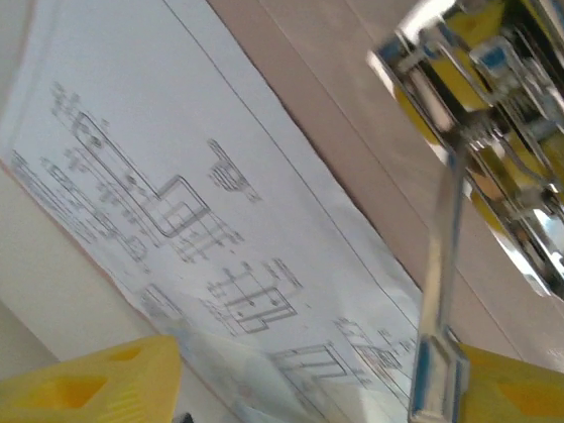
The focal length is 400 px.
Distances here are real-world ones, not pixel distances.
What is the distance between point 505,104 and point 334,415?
0.196 metres

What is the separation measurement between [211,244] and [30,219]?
18.7 centimetres

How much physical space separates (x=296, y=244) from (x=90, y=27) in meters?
0.117

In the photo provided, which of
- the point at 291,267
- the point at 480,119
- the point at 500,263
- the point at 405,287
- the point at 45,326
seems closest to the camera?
the point at 480,119

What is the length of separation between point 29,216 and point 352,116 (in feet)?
0.906

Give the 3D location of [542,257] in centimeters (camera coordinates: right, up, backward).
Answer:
(7.3, -1.3, -10.9)

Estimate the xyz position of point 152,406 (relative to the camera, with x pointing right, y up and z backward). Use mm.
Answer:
(-26, -39, -79)

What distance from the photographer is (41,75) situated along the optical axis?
190 millimetres

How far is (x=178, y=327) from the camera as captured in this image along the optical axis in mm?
270

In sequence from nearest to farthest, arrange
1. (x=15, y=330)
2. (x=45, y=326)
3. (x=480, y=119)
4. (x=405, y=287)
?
(x=480, y=119) < (x=405, y=287) < (x=45, y=326) < (x=15, y=330)

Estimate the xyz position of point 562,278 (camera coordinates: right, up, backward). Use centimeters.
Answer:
(8.0, -1.9, -11.0)

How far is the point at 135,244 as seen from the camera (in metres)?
0.235

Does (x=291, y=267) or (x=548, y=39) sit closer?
(x=548, y=39)

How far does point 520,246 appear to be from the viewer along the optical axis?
0.360 ft

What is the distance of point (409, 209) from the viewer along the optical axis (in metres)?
0.126

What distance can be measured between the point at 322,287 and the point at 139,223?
11.0 centimetres

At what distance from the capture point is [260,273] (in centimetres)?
18.6

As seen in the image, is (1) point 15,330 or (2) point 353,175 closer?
(2) point 353,175

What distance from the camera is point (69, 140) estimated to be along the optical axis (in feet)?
0.686

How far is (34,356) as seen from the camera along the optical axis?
555 mm

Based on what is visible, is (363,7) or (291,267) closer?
(363,7)

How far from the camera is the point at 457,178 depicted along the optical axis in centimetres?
10.5

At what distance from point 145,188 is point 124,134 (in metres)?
0.028
